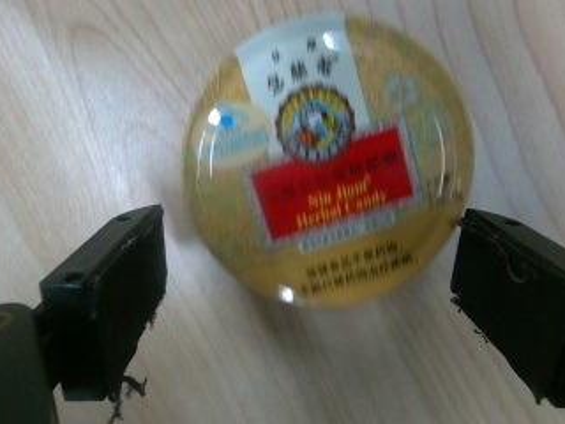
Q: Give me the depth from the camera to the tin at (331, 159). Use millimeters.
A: The tin at (331, 159) sits about 91mm away.
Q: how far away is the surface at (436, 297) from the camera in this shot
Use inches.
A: Approximately 5.0in.
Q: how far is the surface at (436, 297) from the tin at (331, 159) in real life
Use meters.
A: Best guess: 0.067m.
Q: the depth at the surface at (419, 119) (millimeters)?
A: 90mm or so.
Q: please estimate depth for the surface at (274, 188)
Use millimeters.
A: I'd estimate 93mm.
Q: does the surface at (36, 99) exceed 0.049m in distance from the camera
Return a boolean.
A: True
